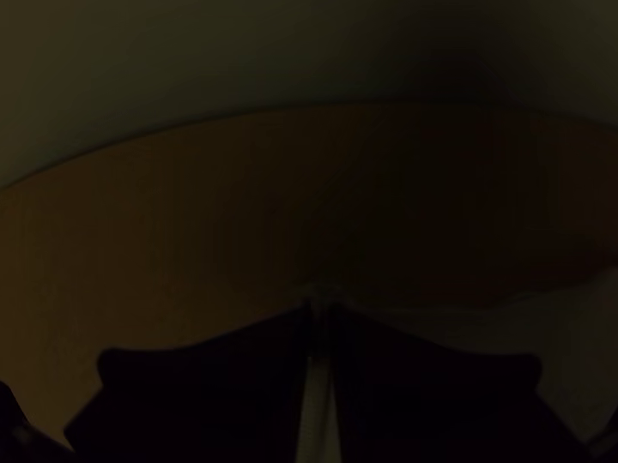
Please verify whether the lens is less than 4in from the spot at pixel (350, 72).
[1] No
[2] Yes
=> [1]
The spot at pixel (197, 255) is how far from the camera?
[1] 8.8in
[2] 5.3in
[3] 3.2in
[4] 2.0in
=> [2]
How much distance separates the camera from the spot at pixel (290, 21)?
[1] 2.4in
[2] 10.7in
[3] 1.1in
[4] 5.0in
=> [4]
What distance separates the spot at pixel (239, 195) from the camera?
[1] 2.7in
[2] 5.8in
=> [2]
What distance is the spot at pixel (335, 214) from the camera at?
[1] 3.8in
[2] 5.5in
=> [2]
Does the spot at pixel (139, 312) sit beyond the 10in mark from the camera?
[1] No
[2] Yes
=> [1]
